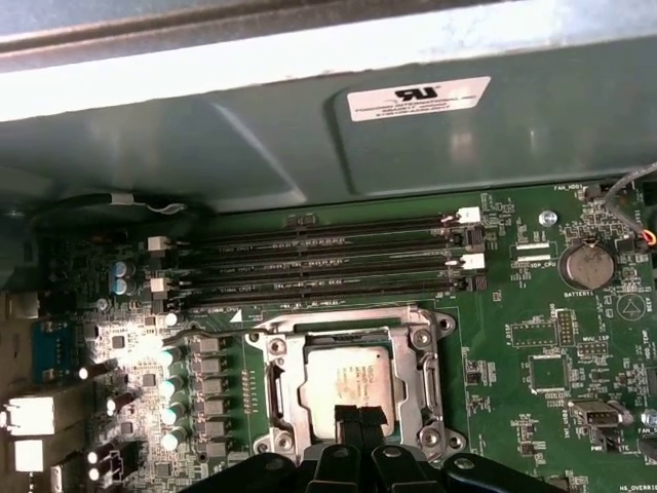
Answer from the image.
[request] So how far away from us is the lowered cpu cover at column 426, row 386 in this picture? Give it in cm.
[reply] 18.8 centimeters.
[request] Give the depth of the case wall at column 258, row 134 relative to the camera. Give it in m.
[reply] 0.107 meters.
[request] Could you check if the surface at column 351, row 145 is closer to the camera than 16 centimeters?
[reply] Yes.
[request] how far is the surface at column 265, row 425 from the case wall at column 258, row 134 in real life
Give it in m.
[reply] 0.152 meters.
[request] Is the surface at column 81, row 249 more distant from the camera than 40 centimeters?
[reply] No.
